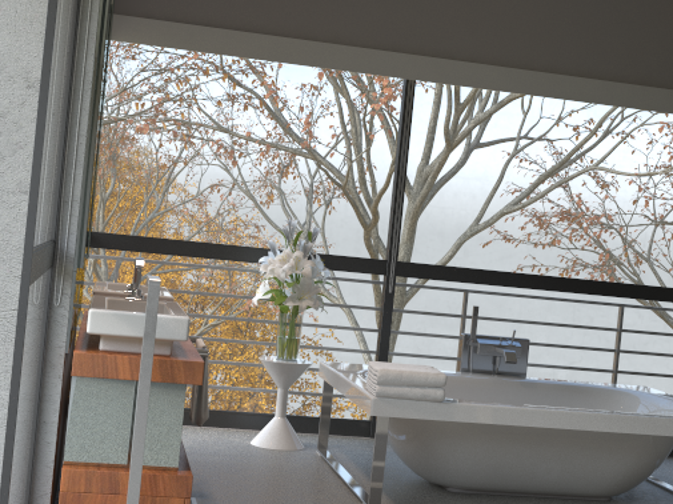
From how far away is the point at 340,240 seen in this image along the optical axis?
866cm

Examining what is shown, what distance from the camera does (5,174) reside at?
405 centimetres

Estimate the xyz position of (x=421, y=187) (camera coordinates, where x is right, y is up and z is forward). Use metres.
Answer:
(1.46, 1.10, 20.17)

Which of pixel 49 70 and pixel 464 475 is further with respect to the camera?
pixel 464 475

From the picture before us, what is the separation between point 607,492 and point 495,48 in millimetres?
2823

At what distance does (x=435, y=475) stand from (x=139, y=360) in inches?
83.4

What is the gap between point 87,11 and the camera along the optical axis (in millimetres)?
4084

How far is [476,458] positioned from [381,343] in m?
1.65

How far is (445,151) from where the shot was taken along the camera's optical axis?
65.2ft

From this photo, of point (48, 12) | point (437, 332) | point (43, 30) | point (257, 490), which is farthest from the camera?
point (437, 332)

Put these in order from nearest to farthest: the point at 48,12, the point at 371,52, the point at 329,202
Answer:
the point at 48,12 → the point at 371,52 → the point at 329,202

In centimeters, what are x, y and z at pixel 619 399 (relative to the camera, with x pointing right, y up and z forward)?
(157, -82, 655)

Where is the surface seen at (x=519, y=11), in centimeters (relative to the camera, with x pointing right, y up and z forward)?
(112, 148, 724)

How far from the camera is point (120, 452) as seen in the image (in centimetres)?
417

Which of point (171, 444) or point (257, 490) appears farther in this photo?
point (257, 490)

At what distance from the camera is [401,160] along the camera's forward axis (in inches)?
281

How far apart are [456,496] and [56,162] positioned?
2872 mm

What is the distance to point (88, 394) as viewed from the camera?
13.6 feet

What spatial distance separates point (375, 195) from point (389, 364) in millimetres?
14495

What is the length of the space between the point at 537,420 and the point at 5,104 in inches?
108

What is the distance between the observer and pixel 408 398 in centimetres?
522

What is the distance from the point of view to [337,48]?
7.03m
